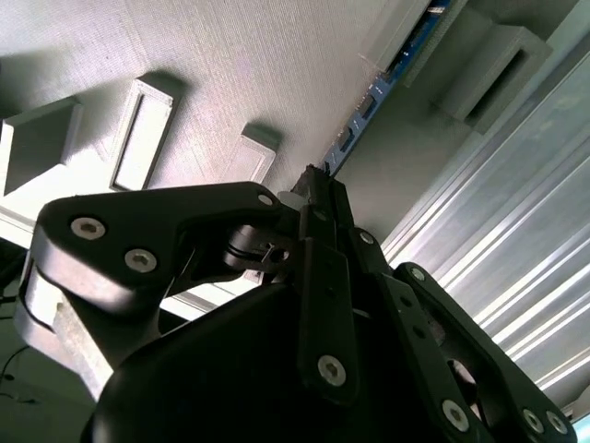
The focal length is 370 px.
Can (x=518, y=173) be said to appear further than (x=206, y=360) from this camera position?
Yes

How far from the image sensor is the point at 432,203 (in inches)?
7.26

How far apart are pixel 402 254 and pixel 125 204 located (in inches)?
6.05

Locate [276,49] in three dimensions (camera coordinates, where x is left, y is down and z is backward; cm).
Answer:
(0.7, -6.8, -14.6)

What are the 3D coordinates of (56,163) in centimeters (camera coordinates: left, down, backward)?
(11.2, -2.6, -17.1)

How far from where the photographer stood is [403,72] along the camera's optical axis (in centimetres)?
12.8

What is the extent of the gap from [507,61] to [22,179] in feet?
0.629

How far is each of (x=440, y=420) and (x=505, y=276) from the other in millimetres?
171

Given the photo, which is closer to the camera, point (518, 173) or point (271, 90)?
point (271, 90)

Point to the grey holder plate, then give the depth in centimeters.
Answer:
[231, 65], 14.9 centimeters

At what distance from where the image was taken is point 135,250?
7.5 cm

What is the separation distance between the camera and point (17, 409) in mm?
1519

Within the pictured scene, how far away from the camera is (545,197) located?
18.2 cm

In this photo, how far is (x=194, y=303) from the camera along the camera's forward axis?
8.93 inches

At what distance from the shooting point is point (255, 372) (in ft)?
0.219

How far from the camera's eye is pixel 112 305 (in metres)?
0.070

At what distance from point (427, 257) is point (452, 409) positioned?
14.1 cm

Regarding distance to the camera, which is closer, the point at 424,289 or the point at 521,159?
the point at 424,289
